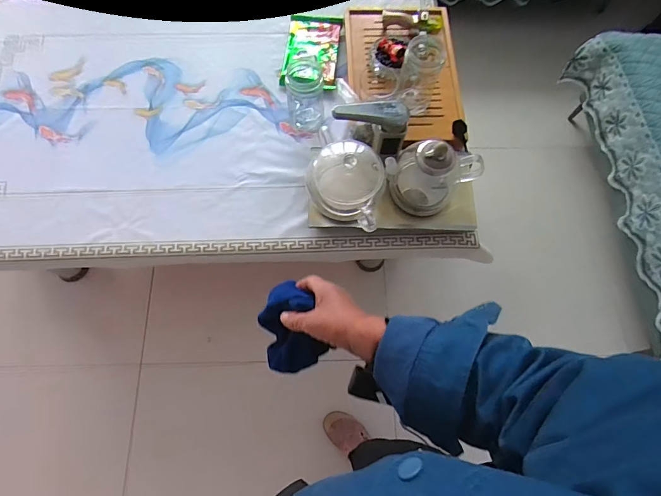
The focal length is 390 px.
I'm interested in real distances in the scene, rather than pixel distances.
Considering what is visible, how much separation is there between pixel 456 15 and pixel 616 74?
100.5 centimetres

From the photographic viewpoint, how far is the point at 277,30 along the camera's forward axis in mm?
1092

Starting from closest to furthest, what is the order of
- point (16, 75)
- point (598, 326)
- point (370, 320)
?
point (370, 320) < point (16, 75) < point (598, 326)

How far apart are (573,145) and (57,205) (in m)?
1.65

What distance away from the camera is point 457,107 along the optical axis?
0.94m

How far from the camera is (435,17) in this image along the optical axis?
3.364 ft

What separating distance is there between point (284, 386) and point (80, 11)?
1279mm

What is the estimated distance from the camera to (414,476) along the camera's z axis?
0.19m

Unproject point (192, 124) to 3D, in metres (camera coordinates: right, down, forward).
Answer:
(-0.342, -0.305, 0.968)

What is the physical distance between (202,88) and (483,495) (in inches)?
41.89

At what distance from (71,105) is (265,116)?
1.604ft

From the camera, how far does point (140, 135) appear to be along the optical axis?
958mm

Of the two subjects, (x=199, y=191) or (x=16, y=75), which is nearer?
(x=199, y=191)

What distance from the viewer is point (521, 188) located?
62.99 inches

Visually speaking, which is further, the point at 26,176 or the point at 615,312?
the point at 615,312

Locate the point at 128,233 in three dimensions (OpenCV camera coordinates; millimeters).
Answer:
(-454, -33, 877)

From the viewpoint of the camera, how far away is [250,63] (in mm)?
1038

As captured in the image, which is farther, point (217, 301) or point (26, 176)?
point (217, 301)

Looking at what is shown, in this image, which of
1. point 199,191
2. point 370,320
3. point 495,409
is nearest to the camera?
point 495,409

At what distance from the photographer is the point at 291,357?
0.50 m

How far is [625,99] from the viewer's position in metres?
1.20

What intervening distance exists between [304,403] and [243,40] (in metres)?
1.11

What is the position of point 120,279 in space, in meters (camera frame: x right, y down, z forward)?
(-0.715, 0.108, 1.330)
